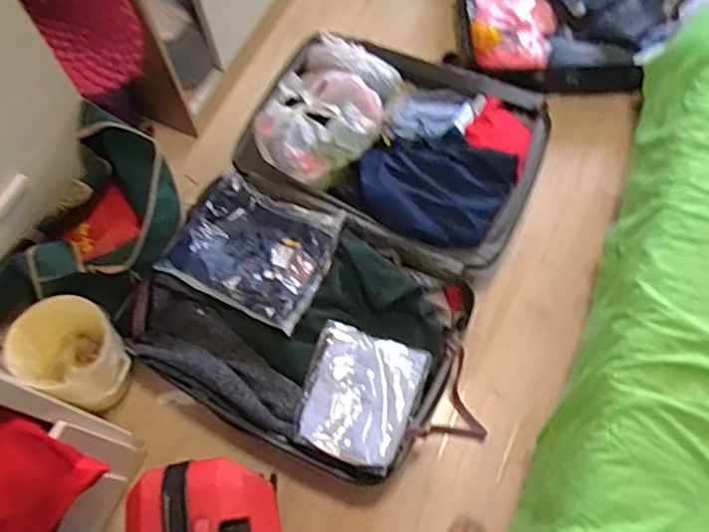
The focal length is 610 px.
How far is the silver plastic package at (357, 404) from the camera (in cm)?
141.7
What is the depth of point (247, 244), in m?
1.52
